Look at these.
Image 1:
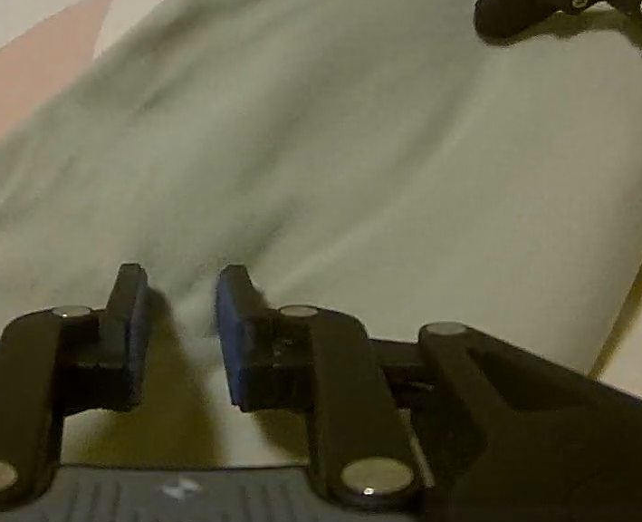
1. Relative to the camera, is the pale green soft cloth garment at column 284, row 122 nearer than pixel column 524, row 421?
Nope
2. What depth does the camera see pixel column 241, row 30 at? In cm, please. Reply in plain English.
Estimated at 18.4 centimeters.
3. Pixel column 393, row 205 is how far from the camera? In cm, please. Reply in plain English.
I'd say 16.4 centimeters.
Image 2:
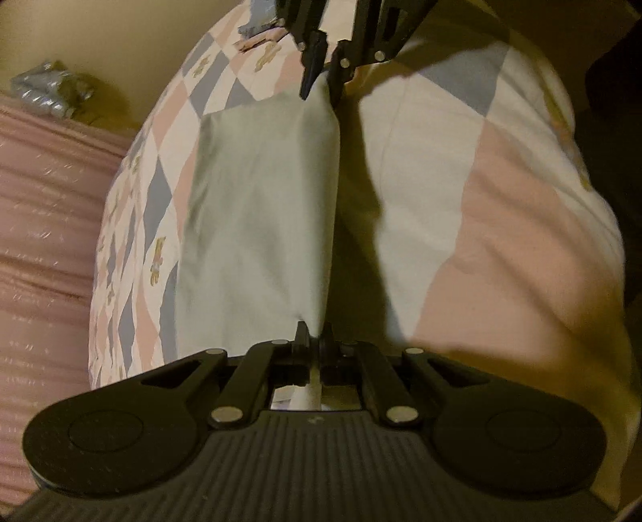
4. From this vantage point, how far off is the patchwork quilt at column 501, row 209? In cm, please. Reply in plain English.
The patchwork quilt at column 501, row 209 sits about 12.2 centimeters away.
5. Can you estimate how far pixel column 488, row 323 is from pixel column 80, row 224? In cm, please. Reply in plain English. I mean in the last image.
roughly 201.7 centimeters
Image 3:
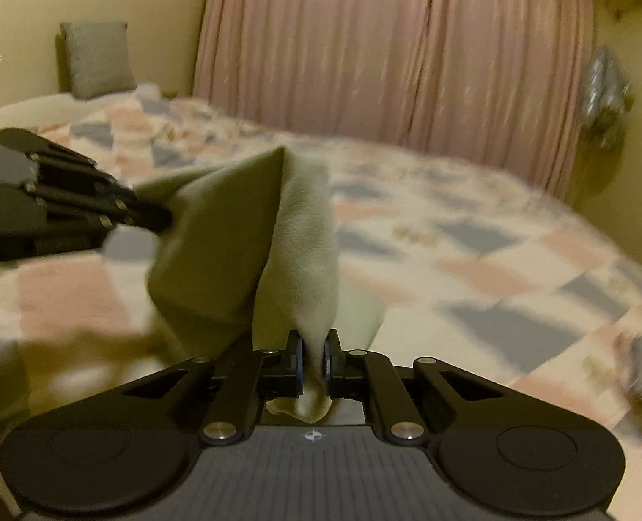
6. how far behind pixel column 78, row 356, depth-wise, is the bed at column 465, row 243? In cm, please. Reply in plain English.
The bed at column 465, row 243 sits 31.7 centimeters further back.
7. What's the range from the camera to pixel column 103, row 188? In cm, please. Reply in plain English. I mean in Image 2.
I'd estimate 159.3 centimeters.
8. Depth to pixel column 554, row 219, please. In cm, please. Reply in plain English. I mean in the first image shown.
15.2 centimeters.
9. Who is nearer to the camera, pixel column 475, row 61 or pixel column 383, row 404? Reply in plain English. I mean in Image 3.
Going with pixel column 383, row 404.
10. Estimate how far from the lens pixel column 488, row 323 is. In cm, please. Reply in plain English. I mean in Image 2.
About 11.6 centimeters from the camera.
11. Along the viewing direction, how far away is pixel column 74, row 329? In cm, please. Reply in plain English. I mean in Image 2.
Maybe 127.4 centimeters.
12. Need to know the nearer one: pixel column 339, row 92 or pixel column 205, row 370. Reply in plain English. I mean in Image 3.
Pixel column 205, row 370, I think.
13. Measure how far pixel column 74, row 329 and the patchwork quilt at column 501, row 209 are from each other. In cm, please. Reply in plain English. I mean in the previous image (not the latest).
Just about 192.6 centimeters.
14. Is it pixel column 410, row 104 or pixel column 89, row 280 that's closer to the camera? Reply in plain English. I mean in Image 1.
Pixel column 89, row 280 is nearer.
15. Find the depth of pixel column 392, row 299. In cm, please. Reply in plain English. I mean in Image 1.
Somewhere near 14.9 centimeters.
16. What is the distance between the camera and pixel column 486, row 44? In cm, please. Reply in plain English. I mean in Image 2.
Pixel column 486, row 44 sits about 13.2 centimeters away.
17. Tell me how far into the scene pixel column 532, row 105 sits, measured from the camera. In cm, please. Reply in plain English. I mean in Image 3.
Somewhere near 146.4 centimeters.
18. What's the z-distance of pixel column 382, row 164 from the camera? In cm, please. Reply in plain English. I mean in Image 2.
Roughly 18.0 centimeters from the viewpoint.
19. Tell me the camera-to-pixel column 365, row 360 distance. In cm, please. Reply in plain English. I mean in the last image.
Roughly 8.9 centimeters from the viewpoint.
